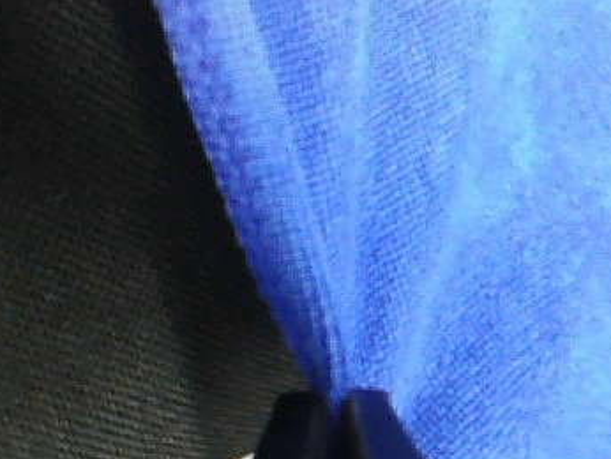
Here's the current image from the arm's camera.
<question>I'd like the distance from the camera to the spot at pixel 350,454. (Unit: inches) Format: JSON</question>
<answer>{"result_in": 3.9}</answer>
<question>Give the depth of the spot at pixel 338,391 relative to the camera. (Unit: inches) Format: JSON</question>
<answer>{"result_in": 4.8}</answer>
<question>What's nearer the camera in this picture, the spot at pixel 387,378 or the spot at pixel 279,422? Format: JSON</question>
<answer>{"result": "spot at pixel 279,422"}</answer>
